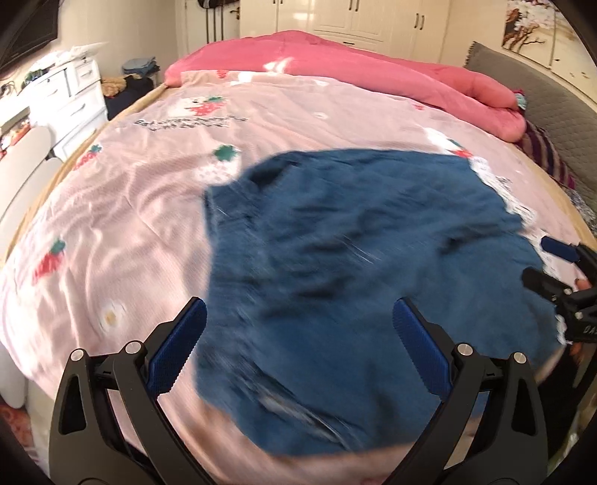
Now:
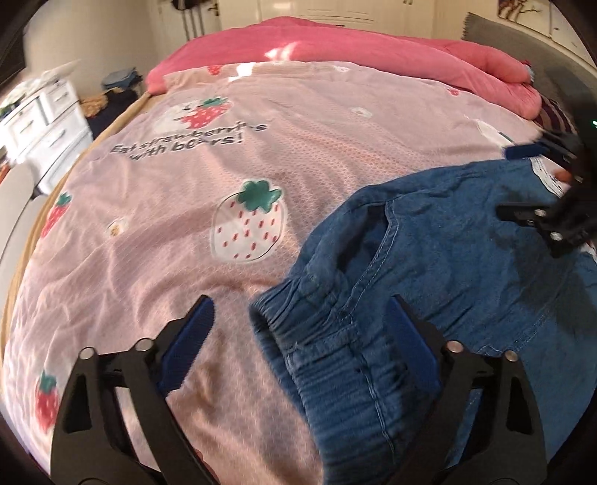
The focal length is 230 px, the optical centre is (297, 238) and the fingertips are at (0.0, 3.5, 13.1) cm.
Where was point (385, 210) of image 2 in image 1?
[297, 164]
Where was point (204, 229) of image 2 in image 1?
[191, 168]
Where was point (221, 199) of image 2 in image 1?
[205, 153]
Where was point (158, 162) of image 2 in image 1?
[170, 133]
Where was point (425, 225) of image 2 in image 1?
[321, 174]
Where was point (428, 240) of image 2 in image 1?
[319, 181]
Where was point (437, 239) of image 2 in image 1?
[327, 181]
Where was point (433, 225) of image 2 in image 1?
[328, 175]
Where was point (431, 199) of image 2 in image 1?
[335, 163]
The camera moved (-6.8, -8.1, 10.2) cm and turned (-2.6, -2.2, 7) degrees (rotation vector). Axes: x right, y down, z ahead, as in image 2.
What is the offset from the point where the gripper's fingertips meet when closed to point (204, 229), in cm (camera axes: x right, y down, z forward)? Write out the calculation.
Match in image 1: (191, 168)
Lens distortion: too large to triangulate
Estimated depth ≈ 16.9 cm
Right of the camera ≈ -7.3 cm
Down from the camera ≈ -0.7 cm
From the fingertips = (right, down, depth) − fingertips = (-7.3, -0.7, 16.9) − (0.0, 3.5, 13.1) = (-7.3, -4.2, 3.8) cm
Between the fingers? no
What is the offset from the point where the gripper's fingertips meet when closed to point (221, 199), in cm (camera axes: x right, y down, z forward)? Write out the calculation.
Match in image 1: (205, 153)
Lens distortion: too large to triangulate
Estimated depth ≈ 18.0 cm
Right of the camera ≈ -6.3 cm
Down from the camera ≈ -3.2 cm
From the fingertips = (right, down, depth) − fingertips = (-6.3, -3.2, 18.0) − (0.0, 3.5, 13.1) = (-6.3, -6.7, 4.9) cm
Between the fingers? no
